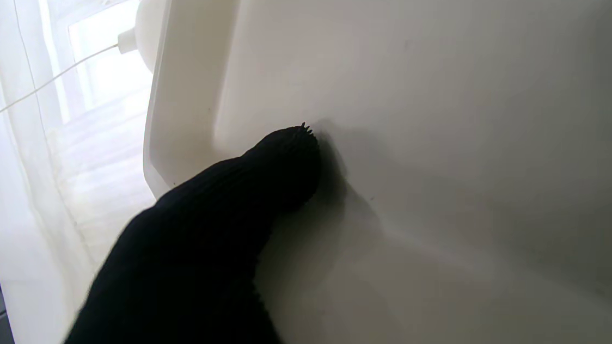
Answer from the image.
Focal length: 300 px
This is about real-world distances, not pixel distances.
Query: Quick check: how far is point column 346, row 218 from point column 415, row 222?
Result: Between point column 346, row 218 and point column 415, row 222, the distance is 23 mm.
Query: Find the distance between point column 527, row 116 and point column 50, row 163.
Result: The real-world distance between point column 527, row 116 and point column 50, row 163 is approximately 596 mm.
Query: distance camera point column 405, row 34
Result: Along the camera's viewing axis, point column 405, row 34 is 97 mm out.
Query: How far is point column 337, row 143 from point column 552, row 155?
Result: Point column 552, row 155 lies at a distance from point column 337, row 143 of about 61 mm.
Query: Depth estimate for point column 337, row 143, please.
Result: From the viewpoint of this photo, point column 337, row 143 is 112 mm away.
Query: Is point column 50, row 163 set back farther from the camera than point column 552, row 155? (Y/N)
Result: Y
Query: farther from camera: point column 346, row 218 than point column 527, row 116? (Y/N)
Result: Y
